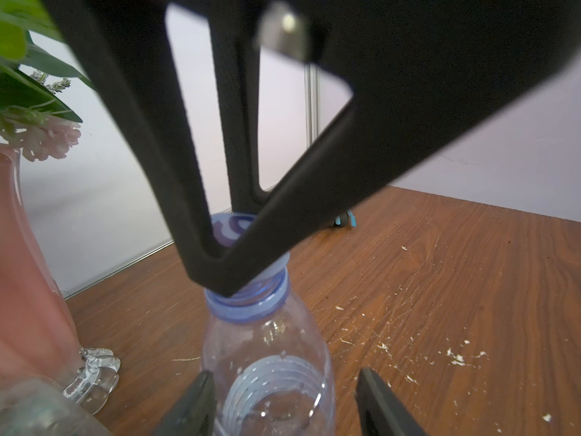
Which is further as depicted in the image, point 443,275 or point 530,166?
point 530,166

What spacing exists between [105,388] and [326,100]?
692 millimetres

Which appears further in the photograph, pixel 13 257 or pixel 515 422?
pixel 515 422

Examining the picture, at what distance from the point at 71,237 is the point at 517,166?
0.787 meters

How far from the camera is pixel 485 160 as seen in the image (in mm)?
498

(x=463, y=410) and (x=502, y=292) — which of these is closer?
(x=463, y=410)

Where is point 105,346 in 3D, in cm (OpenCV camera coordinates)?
(-23.2, 15.0, 28.4)

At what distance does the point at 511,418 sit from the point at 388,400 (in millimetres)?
229

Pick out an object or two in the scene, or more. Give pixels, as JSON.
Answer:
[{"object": "clear blue-labelled bottle", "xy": [267, 358]}]

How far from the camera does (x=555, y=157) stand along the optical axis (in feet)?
1.438

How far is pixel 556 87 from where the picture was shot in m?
0.416

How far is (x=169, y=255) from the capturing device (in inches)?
17.35

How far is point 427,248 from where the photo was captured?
40.4 centimetres

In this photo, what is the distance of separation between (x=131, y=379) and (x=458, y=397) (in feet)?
1.084

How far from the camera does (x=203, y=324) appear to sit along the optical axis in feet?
1.000

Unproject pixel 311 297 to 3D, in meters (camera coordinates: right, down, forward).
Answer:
(0.028, 0.103, 0.331)

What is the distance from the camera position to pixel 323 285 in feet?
1.138

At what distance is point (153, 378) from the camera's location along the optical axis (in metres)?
0.248
